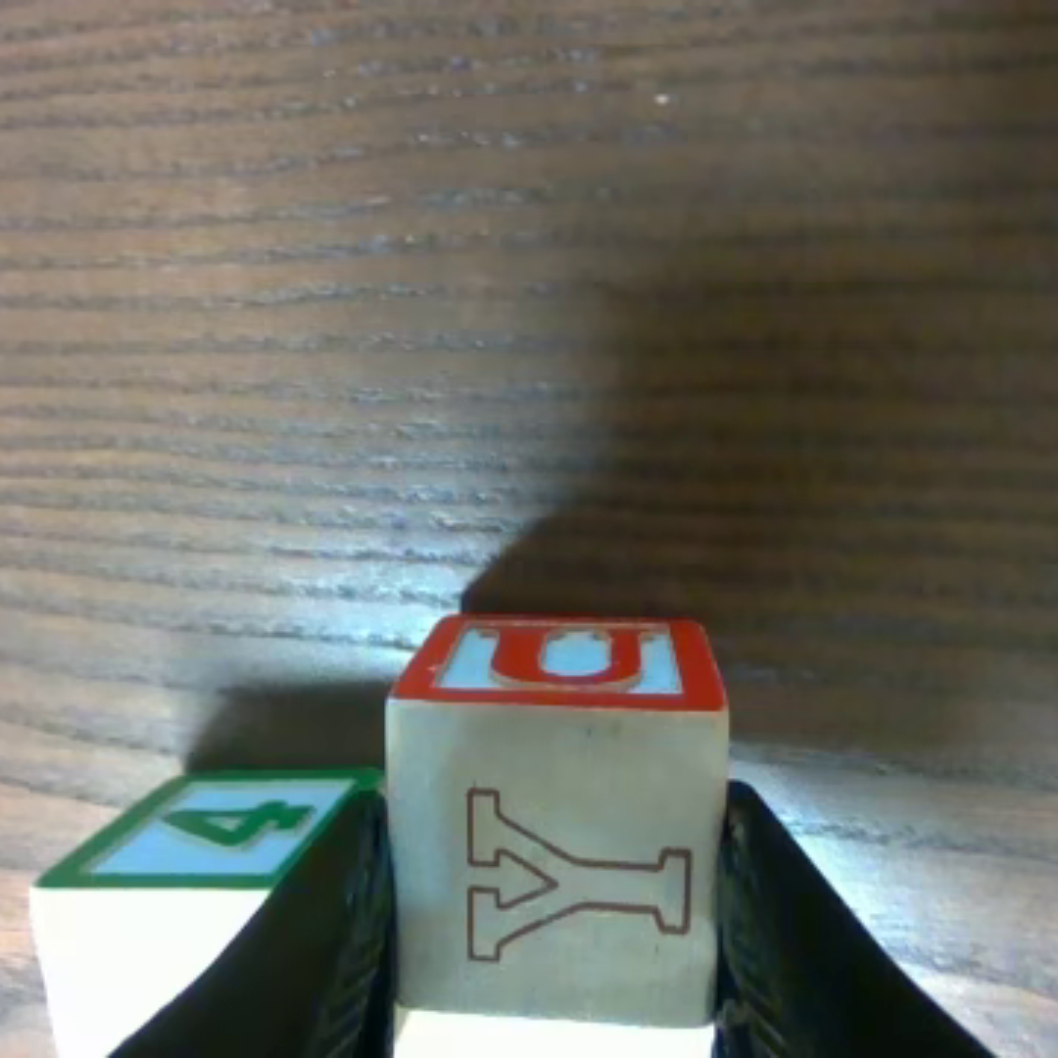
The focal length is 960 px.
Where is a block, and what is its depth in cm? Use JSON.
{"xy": [556, 724], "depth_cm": 8.5}
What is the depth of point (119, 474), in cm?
12.0
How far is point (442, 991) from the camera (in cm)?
8.8
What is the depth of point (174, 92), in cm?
11.1
